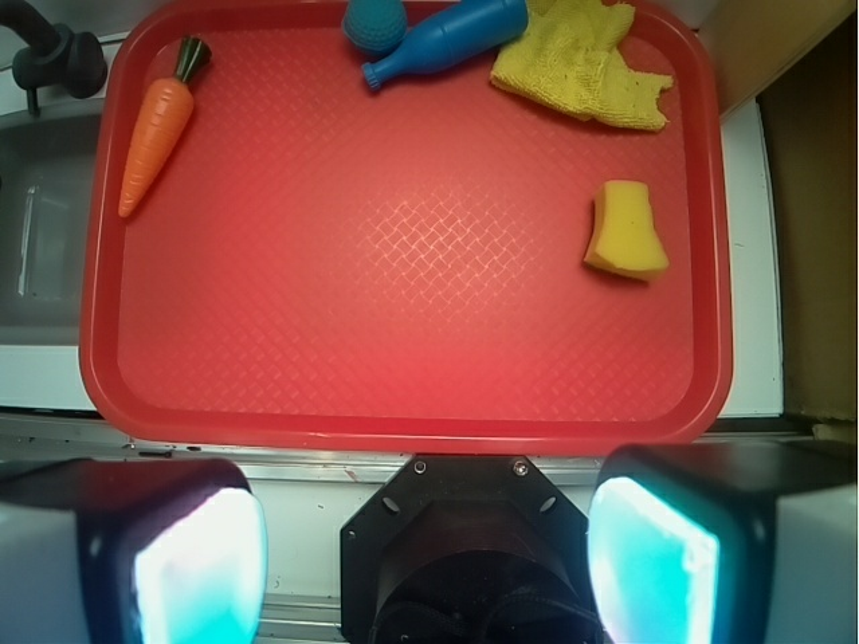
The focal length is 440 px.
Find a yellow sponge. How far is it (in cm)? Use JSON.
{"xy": [624, 231], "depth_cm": 27.5}
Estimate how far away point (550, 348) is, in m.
0.295
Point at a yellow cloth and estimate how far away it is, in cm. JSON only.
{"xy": [581, 65], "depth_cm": 28.7}
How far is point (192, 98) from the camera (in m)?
0.303
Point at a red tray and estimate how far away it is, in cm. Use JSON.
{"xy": [403, 430], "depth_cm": 28.1}
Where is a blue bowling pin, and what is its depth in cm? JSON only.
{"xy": [446, 38], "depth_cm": 28.0}
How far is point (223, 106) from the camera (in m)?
0.309
